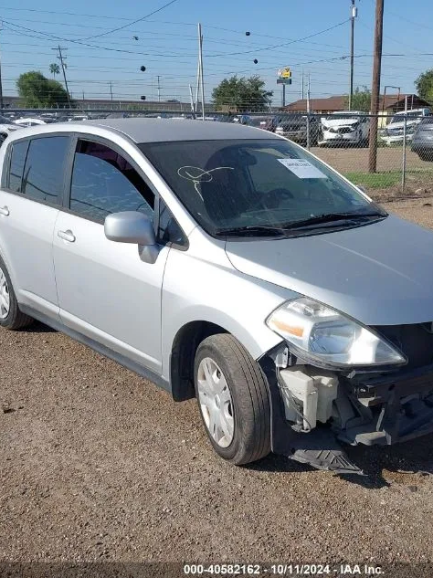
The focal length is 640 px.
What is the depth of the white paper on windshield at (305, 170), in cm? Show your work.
Edges: (277, 159), (328, 177)
Real size: about 36.7 cm
Size in pixels = sqrt((328 - 277)^2 + (177 - 159)^2) = 54 px
Depth = focal length * real size / size in pixels = 640 * 36.7 / 54 = 435.0 cm
